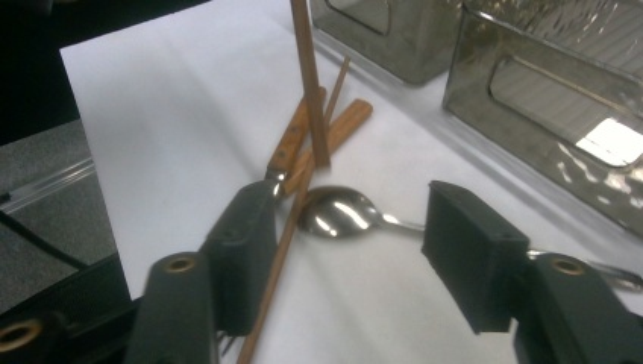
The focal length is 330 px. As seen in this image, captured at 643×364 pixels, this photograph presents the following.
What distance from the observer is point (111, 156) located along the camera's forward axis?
0.818 ft

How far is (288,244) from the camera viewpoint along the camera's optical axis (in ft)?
0.62

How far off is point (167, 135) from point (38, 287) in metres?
0.93

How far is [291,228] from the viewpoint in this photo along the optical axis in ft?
0.63

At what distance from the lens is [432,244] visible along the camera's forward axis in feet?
0.32

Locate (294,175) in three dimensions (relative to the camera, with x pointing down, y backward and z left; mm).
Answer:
(-4, -211, 17)

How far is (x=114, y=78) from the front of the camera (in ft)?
1.02

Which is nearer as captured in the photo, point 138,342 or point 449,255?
point 138,342

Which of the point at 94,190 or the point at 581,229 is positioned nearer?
the point at 581,229

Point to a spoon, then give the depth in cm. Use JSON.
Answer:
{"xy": [338, 213], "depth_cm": 19.9}

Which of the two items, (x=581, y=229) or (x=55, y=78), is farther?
(x=55, y=78)

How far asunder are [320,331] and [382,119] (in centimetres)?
15.7

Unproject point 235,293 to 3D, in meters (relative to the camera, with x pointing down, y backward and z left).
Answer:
(0.024, -0.070, 0.018)

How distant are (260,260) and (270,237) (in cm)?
1.2

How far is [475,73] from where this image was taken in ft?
0.68

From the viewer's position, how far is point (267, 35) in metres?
0.34

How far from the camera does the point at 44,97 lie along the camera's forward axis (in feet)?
3.35

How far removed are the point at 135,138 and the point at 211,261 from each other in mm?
233
